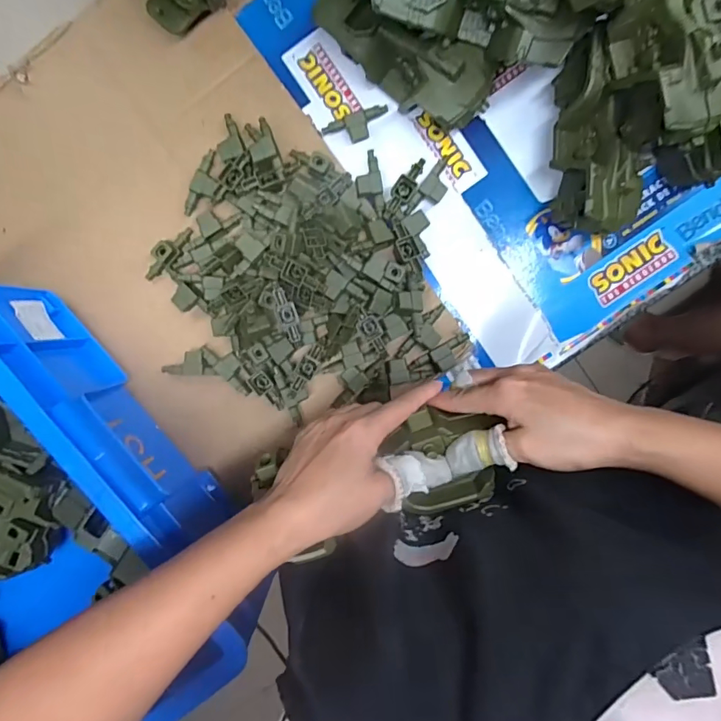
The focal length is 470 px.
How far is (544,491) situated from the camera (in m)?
0.284

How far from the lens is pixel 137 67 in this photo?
47.1 cm

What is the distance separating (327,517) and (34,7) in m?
0.581

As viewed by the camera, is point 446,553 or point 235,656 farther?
point 235,656

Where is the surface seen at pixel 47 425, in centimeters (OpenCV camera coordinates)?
(-23.5, 4.9, 35.2)

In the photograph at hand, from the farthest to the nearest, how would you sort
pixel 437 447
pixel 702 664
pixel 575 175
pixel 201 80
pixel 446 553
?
pixel 201 80 → pixel 575 175 → pixel 437 447 → pixel 446 553 → pixel 702 664

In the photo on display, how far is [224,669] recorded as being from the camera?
14.15 inches

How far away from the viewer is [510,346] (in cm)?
49.4

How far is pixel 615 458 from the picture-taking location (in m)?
0.271

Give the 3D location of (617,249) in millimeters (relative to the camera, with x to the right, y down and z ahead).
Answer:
(264, -114, 482)

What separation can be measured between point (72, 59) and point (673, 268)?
0.647 m

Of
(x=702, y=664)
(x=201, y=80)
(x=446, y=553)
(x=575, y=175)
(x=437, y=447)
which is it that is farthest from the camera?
(x=201, y=80)

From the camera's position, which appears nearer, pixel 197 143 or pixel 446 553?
pixel 446 553

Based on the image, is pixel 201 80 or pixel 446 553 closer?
pixel 446 553

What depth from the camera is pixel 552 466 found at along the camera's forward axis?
0.282 metres

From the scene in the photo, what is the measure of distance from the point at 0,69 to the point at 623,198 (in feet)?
2.068

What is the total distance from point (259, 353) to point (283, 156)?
20.1cm

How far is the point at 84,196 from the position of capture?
1.620 feet

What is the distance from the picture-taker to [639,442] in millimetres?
265

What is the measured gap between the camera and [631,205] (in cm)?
42.7

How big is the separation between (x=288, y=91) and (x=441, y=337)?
29.7 centimetres

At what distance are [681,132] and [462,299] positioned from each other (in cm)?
22.6

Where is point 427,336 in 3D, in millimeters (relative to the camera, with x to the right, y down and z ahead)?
(67, -24, 469)
